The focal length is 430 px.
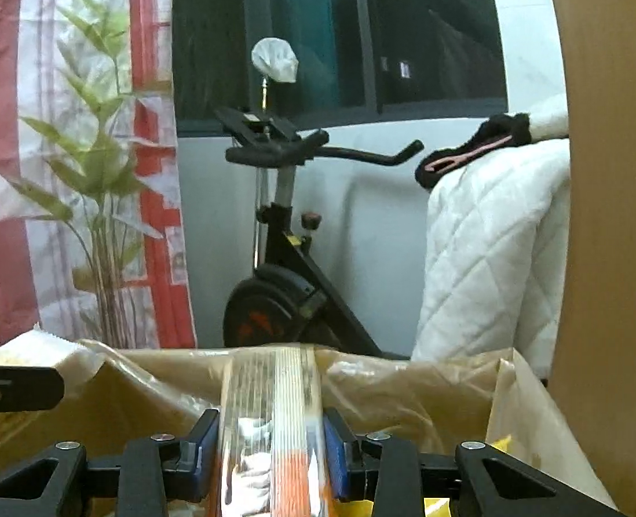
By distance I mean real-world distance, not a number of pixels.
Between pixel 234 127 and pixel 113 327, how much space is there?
0.638 m

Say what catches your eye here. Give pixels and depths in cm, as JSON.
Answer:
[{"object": "long orange-and-white striped snack packet", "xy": [270, 375], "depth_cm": 13.2}]

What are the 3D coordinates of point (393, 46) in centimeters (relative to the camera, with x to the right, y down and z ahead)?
(28.5, -77.1, 142.1)

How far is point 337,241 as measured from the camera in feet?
4.724

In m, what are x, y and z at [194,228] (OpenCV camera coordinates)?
(-0.422, -0.108, 1.451)

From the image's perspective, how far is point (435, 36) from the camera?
4.324 feet

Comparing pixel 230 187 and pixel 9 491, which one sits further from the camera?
pixel 230 187

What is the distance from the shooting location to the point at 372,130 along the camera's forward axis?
1327 mm

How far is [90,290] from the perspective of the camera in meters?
0.923

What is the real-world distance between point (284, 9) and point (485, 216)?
1477mm

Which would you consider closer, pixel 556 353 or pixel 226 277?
pixel 556 353

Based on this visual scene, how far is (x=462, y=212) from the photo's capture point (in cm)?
70.7

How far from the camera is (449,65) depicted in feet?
4.288

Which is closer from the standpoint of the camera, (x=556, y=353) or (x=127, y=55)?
(x=556, y=353)

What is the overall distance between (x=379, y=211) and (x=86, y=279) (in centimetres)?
85.7

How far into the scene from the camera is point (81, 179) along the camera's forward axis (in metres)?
0.881

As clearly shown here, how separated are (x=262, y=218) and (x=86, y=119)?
1.927ft

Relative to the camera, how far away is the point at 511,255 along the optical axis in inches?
23.91
